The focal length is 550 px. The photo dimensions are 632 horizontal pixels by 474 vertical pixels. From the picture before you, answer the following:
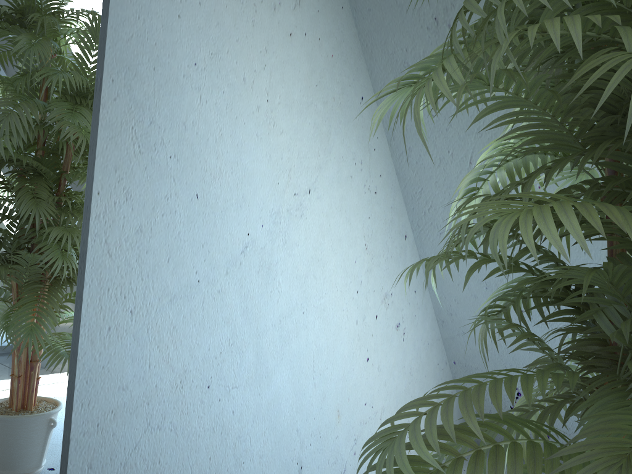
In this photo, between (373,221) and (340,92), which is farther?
(373,221)

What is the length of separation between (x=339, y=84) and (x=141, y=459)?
131 centimetres

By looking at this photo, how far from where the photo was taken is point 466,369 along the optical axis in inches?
103

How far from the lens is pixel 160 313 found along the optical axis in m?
1.37

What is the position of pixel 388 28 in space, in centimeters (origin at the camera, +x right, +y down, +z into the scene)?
(25, -72, 188)

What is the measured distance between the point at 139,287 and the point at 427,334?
1.52m

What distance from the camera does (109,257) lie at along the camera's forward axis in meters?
1.25

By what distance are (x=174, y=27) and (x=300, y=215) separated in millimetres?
676

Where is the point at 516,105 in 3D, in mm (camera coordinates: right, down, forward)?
(316, -206, 860)

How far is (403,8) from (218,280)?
108 centimetres

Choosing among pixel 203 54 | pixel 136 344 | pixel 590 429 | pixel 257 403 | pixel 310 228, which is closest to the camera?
pixel 590 429

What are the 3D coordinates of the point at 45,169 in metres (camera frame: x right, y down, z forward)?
(-0.57, -0.14, 1.15)

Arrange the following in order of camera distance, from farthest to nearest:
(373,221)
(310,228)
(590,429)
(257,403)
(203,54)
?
(373,221) > (310,228) > (257,403) > (203,54) > (590,429)

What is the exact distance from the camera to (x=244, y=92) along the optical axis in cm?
155

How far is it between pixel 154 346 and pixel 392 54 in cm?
127

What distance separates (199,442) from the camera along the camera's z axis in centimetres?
148

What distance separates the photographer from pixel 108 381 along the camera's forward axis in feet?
4.15

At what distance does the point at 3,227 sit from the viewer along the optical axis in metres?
1.09

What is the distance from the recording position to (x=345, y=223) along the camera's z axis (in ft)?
6.41

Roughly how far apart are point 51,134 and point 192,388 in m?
0.72

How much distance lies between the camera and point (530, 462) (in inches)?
25.1

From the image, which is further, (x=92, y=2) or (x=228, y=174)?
(x=228, y=174)

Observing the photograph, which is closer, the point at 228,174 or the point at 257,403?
the point at 228,174
